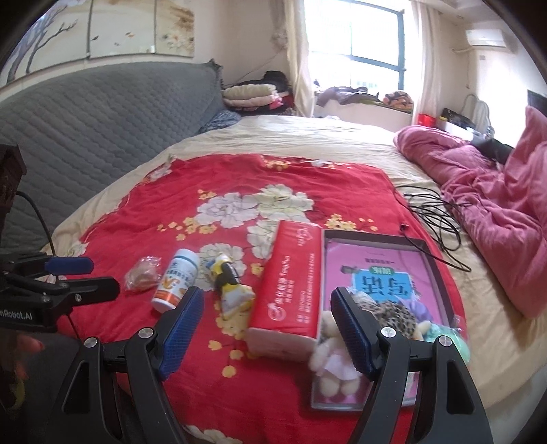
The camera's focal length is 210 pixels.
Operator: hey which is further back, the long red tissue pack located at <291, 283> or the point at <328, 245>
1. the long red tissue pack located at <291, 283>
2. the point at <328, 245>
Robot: 2
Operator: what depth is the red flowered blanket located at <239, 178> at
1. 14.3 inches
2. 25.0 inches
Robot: 2
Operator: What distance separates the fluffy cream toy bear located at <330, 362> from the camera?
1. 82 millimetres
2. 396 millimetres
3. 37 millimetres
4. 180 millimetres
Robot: 4
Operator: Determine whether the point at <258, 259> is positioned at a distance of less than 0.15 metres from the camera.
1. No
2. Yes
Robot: 1
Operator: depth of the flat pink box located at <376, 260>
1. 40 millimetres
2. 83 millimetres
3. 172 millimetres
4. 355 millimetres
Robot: 4
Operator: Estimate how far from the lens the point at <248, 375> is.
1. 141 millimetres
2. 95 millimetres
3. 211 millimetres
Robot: 3
